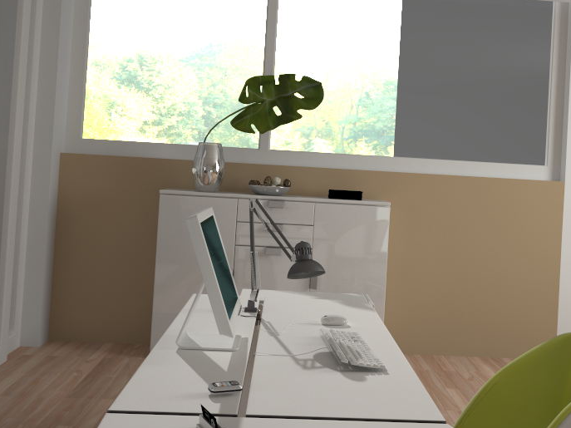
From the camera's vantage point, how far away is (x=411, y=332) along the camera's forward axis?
5.30 metres

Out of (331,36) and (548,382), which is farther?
(331,36)

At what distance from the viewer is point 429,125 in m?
5.31

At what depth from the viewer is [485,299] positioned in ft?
17.3

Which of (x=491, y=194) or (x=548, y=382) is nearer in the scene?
(x=548, y=382)

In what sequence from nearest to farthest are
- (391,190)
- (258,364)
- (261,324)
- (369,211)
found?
(258,364) < (261,324) < (369,211) < (391,190)

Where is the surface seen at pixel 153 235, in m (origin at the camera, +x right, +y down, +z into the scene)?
(-0.92, 0.15, 5.25)

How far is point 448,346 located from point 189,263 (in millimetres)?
1955

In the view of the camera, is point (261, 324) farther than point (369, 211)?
No

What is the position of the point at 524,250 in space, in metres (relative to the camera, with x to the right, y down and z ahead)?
(1.74, 0.27, 5.26)

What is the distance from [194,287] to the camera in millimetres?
4895

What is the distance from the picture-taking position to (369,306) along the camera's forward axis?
10.7ft

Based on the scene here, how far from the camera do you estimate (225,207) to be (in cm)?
486

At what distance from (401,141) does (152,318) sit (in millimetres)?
2131

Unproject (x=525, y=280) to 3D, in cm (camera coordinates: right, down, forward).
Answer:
(175, 49, 527)

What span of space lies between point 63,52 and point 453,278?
125 inches

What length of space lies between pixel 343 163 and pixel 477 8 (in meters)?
1.53

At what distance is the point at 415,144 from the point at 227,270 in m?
3.05

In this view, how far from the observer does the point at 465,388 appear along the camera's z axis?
4511mm

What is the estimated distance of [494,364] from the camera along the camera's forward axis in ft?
16.8

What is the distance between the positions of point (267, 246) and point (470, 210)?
152 centimetres

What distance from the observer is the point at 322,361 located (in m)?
2.29

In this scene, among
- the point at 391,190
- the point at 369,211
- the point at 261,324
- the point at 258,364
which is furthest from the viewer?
the point at 391,190
